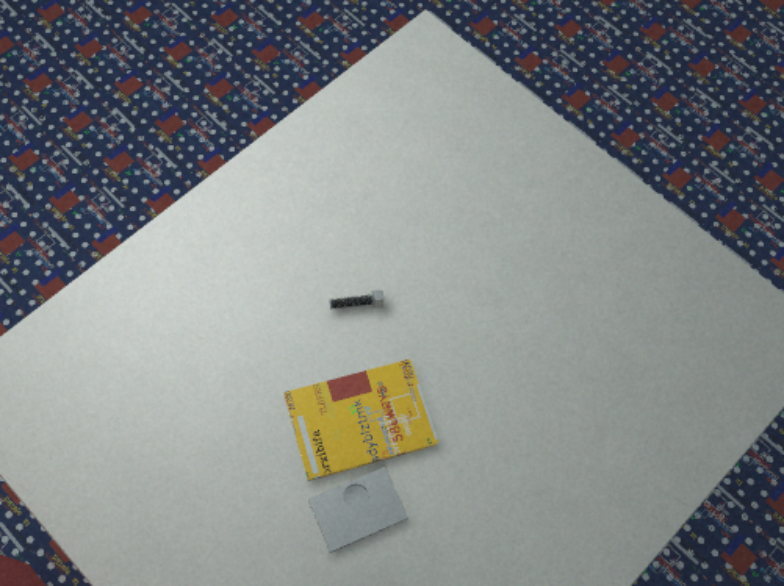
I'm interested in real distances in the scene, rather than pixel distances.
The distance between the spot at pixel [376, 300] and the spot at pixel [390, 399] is 0.15 m.
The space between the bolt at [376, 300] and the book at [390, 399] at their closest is 0.09 m.
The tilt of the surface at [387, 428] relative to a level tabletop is 0 degrees.
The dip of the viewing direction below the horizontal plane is 65 degrees.
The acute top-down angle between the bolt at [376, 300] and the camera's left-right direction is 9 degrees.
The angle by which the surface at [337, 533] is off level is 0 degrees.
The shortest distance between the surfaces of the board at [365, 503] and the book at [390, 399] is 0.01 m.
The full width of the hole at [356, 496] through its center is 0.03 m.
